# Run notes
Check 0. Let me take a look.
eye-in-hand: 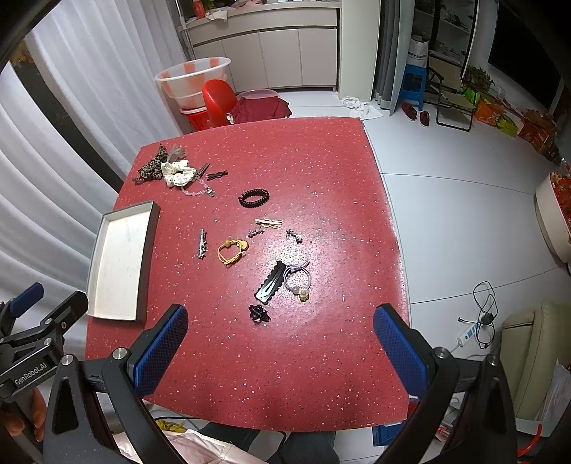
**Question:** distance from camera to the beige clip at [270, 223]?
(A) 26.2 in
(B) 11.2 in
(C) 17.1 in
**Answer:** (C)

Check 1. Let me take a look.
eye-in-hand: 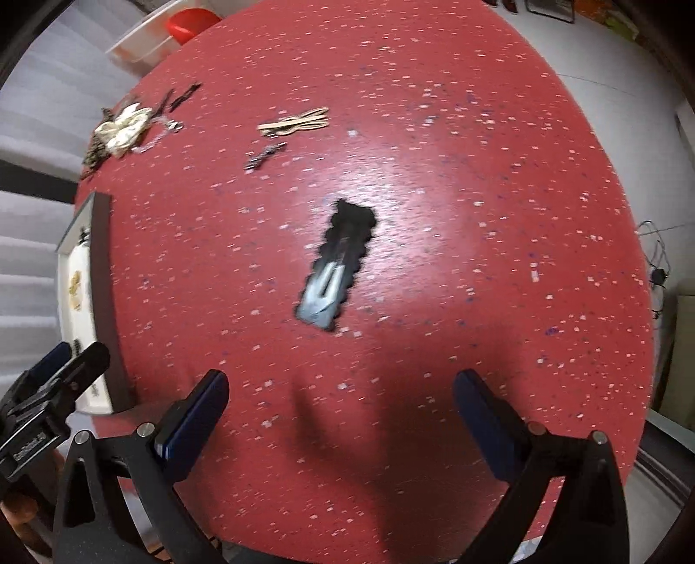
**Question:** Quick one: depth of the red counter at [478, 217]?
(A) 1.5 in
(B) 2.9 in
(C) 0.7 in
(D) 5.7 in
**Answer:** (D)

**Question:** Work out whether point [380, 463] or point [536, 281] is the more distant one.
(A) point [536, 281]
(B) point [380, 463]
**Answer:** (B)

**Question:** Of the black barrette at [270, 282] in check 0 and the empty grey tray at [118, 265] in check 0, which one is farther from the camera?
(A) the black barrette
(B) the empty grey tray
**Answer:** (B)

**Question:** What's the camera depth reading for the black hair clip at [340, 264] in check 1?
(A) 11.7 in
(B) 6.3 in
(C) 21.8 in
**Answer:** (B)

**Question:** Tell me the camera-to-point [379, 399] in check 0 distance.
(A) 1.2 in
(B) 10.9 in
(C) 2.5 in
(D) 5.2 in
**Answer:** (B)

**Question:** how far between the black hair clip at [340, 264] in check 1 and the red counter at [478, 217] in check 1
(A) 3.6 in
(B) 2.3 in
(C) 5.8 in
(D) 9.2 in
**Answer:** (A)

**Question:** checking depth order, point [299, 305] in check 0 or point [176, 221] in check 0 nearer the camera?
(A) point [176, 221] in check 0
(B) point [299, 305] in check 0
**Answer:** (B)

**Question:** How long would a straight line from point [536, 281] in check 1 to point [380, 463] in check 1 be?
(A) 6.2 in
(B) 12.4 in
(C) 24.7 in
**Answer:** (A)

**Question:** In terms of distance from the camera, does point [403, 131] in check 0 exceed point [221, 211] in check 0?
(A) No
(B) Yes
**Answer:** (B)

